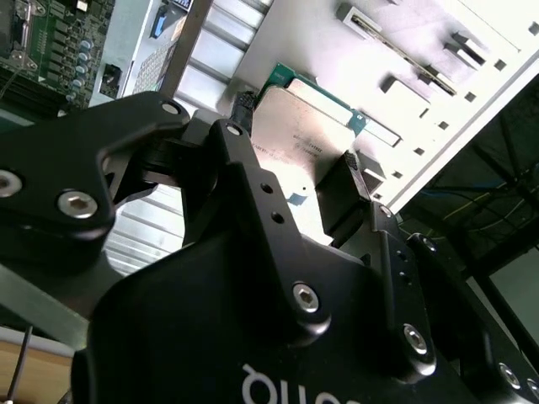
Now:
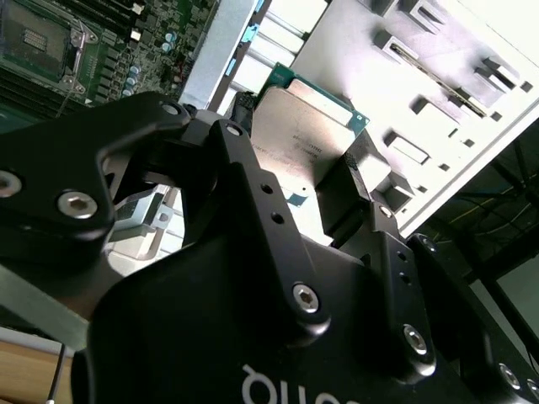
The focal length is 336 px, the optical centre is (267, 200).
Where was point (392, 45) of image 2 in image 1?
[354, 17]
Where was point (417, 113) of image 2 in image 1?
[385, 91]
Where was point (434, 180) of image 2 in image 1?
[409, 165]
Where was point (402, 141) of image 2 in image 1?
[373, 123]
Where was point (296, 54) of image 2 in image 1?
[256, 28]
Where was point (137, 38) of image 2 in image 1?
[84, 8]
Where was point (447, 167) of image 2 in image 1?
[422, 152]
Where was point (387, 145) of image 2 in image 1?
hidden
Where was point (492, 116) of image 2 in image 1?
[466, 97]
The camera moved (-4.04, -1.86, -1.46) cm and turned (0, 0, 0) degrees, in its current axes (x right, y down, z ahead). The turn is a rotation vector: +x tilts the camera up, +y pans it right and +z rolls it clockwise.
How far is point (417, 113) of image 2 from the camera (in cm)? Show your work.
Match in image 1: (385, 91)
Lens distortion: small
Without the rotation = (385, 91) rotated by (0, 0, 0) degrees = (385, 91)
Parallax in x = 385 - 417 = -32 px
Pixels from centre = 385 - 267 = 118 px
Depth = (focal length × move right - pixels from centre × move ahead) / parallax = (336 × (-4.04) - 118 × (-1.46)) / (-32) = (-1357.44 - (-172.28)) / (-32) = -1185.16 / (-32) = 37.0 cm
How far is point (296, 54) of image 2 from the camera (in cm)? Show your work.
Match in image 1: (256, 28)
Lens distortion: small
Without the rotation = (256, 28) rotated by (0, 0, 0) degrees = (256, 28)
Parallax in x = 256 - 296 = -40 px
Pixels from centre = 256 - 267 = -11 px
Depth = (focal length × move right - pixels from centre × move ahead) / parallax = (336 × (-4.04) - (-11) × (-1.46)) / (-40) = (-1357.44 - 16.06) / (-40) = -1373.5 / (-40) = 34.3 cm
